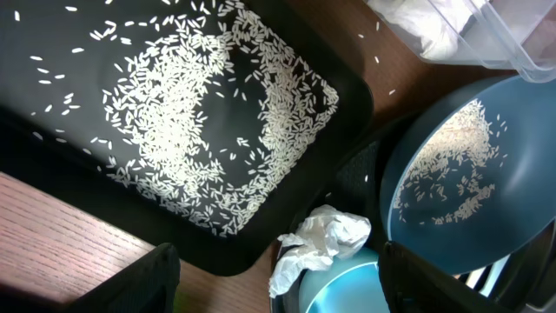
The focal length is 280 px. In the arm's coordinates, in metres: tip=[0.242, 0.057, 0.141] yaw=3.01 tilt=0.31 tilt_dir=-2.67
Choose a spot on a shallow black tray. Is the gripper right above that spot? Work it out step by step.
Shallow black tray: pixel (348, 96)
Where the gripper would land: (233, 149)
Offset right in the image ≈ 0.095 m
Offset up in the image ≈ 0.044 m
Image right, in the arm's axes = (cos(yaw), sin(yaw)) = (cos(3.01), sin(3.01)) = (-0.991, 0.131)
Image up, in the arm's axes = (-sin(yaw), cos(yaw)) = (-0.131, -0.991)
Move = offset right × image right + offset up × image up = 0.095 × (-0.991, 0.131) + 0.044 × (-0.131, -0.991) = (-0.100, -0.031) m
Goal = tip + move = (0.242, 0.057) + (-0.100, -0.031) = (0.142, 0.026) m
Distance to move = √((-0.100)² + (-0.031)²) = 0.105 m
Lined up (within 0.02 m)? 0.105 ≥ 0.02, so no
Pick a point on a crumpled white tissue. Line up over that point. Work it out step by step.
Crumpled white tissue: pixel (321, 239)
Where the gripper would land: (233, 149)
Offset right in the image ≈ 0.068 m
Offset up in the image ≈ -0.075 m
Image right, in the arm's axes = (cos(yaw), sin(yaw)) = (cos(3.01), sin(3.01)) = (-0.991, 0.131)
Image up, in the arm's axes = (-sin(yaw), cos(yaw)) = (-0.131, -0.991)
Move = offset right × image right + offset up × image up = 0.068 × (-0.991, 0.131) + (-0.075) × (-0.131, -0.991) = (-0.058, 0.083) m
Goal = tip + move = (0.242, 0.057) + (-0.058, 0.083) = (0.184, 0.140) m
Distance to move = √((-0.058)² + 0.083²) = 0.101 m
Lined up before the move (within 0.02 m)? 0.101 ≥ 0.02, so no
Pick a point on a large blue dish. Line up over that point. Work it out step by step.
Large blue dish: pixel (452, 191)
Where the gripper would land: (233, 149)
Offset right in the image ≈ 0.220 m
Offset up in the image ≈ -0.054 m
Image right, in the arm's axes = (cos(yaw), sin(yaw)) = (cos(3.01), sin(3.01)) = (-0.991, 0.131)
Image up, in the arm's axes = (-sin(yaw), cos(yaw)) = (-0.131, -0.991)
Move = offset right × image right + offset up × image up = 0.220 × (-0.991, 0.131) + (-0.054) × (-0.131, -0.991) = (-0.211, 0.082) m
Goal = tip + move = (0.242, 0.057) + (-0.211, 0.082) = (0.031, 0.139) m
Distance to move = √((-0.211)² + 0.082²) = 0.226 m
Lined up before the move (within 0.02 m)? 0.226 ≥ 0.02, so no
